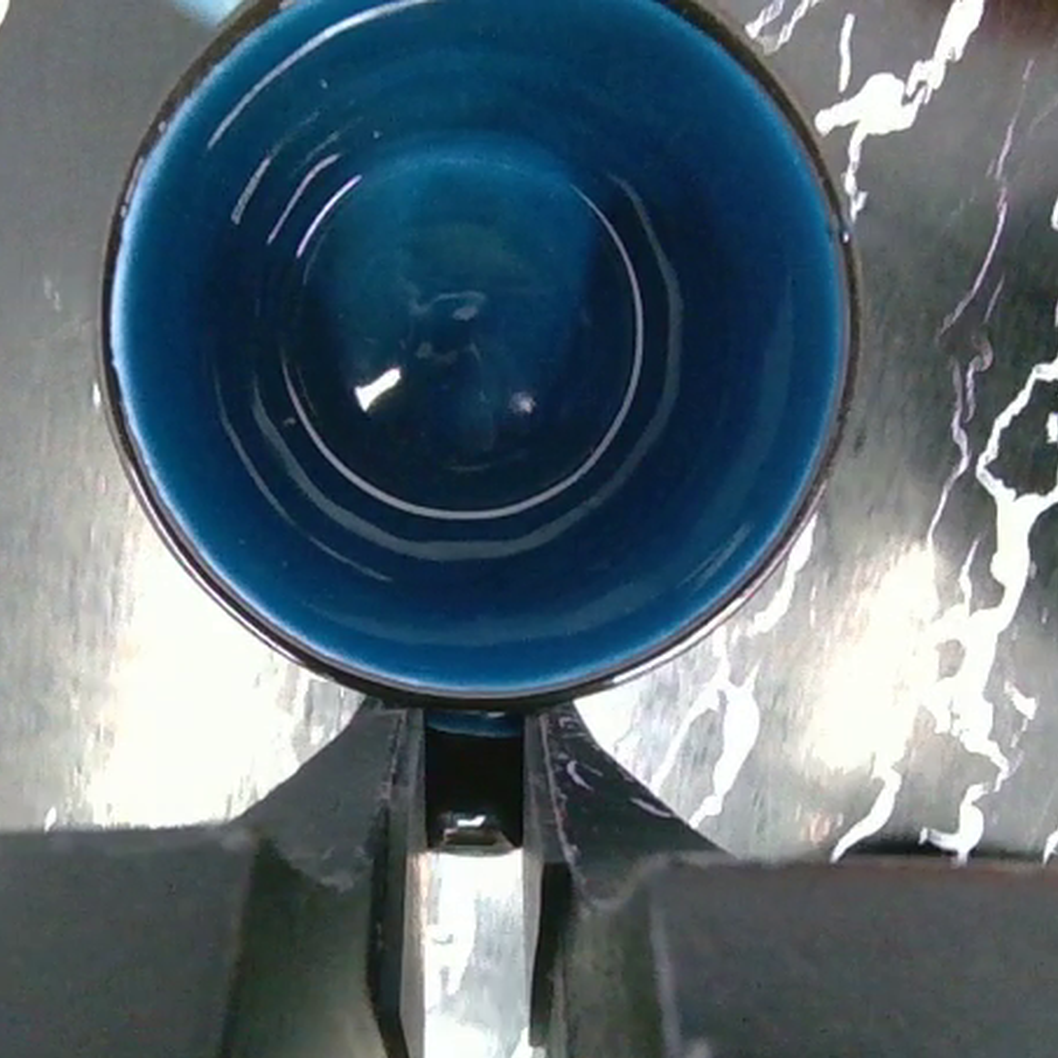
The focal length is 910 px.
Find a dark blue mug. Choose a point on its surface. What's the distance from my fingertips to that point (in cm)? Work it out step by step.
Where the fingertips would meet: at (484, 687), depth: about 14.9 cm
Dark blue mug: at (479, 281), depth: about 14.9 cm
Forward = object depth - fingertip depth = 14.9 - 14.9 = 0.0 cm
Right of the fingertips: about -0.1 cm
Down from the fingertips: about -6.6 cm
Straight-line distance = sqrt(forward^2 + right^2 + down^2) = sqrt(0.0^2 + (-0.1)^2 + (-6.6)^2) = 6.6 cm
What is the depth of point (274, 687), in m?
0.203
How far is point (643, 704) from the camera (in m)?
0.212
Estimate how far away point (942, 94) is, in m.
0.182
